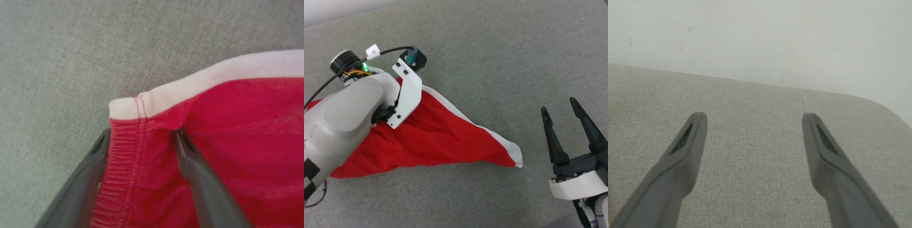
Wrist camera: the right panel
(1) Guess how far the surface at (x=637, y=169) is from the lens. Use meters. Answer in JSON.
Solution: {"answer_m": 0.243}
(2) What's the camera depth reading for the surface at (x=615, y=56)? Use meters. Answer in JSON.
Solution: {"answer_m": 0.532}
(3) How far into the scene is the surface at (x=660, y=91), counting from the camera? Use meters. Answer in JSON.
Solution: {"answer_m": 0.355}
